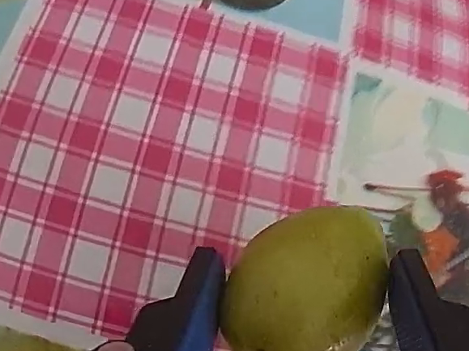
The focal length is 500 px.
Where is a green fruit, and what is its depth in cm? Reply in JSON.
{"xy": [303, 298], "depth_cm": 10.2}
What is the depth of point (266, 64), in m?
0.188
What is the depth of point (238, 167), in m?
0.172
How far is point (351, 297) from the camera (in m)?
0.105
